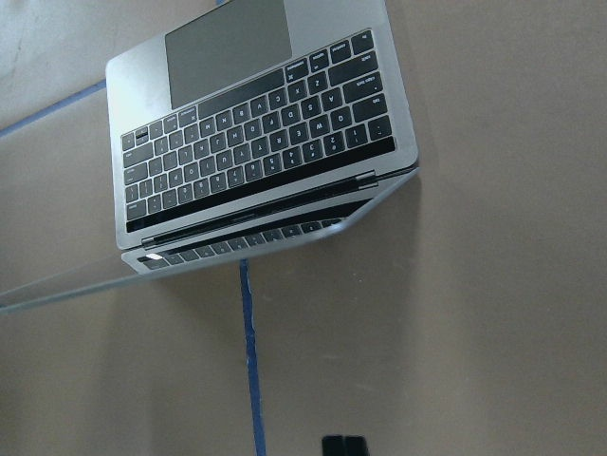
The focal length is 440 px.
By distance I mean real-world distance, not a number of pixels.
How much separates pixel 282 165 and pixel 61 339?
12.36 inches

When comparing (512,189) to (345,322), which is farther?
(345,322)

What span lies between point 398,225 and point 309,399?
0.15m

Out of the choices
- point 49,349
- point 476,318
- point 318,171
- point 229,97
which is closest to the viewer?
point 476,318

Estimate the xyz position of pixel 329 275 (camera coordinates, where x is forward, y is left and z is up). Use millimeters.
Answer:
(344, -19, -38)

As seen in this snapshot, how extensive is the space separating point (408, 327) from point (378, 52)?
209mm

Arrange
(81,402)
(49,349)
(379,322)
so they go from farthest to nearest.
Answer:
1. (49,349)
2. (81,402)
3. (379,322)

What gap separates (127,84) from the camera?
464 millimetres

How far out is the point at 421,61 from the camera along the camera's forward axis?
0.33m

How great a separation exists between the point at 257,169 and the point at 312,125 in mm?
60

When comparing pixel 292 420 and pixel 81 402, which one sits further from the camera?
pixel 81 402

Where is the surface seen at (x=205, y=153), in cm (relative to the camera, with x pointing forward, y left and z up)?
(40.4, 9.2, 6.7)

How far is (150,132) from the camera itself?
1.441 feet

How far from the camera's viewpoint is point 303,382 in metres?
0.34

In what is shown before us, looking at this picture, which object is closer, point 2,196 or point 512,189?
point 512,189

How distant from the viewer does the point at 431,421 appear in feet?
0.97

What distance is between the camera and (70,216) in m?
0.49

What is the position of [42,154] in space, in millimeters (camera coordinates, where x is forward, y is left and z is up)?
(528, 316, 87)

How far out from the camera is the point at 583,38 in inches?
11.33

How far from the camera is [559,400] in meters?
0.27

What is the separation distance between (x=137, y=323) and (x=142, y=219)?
100 millimetres

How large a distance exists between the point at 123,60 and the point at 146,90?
5.5 centimetres

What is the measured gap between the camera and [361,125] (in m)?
0.34
